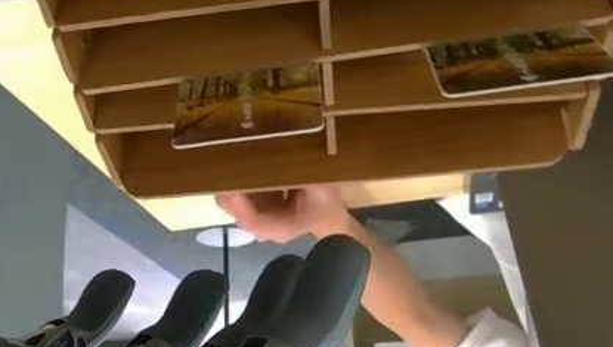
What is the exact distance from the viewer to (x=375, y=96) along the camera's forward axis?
239 mm

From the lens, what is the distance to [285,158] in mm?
266

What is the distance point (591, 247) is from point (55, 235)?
1107mm

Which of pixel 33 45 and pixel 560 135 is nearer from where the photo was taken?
pixel 560 135

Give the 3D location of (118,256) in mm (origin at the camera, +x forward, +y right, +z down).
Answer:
(3222, -988, 433)

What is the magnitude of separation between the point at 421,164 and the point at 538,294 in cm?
11.2

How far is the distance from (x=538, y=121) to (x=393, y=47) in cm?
7.2

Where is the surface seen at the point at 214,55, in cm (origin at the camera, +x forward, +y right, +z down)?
(23.3, -3.4, -4.3)

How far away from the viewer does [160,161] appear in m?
0.269

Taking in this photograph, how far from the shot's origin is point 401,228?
3104mm

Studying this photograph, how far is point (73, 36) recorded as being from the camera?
0.232m

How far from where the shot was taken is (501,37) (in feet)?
0.768

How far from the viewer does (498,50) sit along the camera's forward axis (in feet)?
0.747

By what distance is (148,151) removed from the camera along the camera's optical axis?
26.9 centimetres

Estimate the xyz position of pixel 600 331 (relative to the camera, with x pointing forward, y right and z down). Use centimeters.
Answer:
(30.5, 13.0, 7.2)

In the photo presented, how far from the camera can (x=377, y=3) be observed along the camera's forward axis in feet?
0.787

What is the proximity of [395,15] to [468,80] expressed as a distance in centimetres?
4.0

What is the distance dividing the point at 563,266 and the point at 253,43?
0.204m
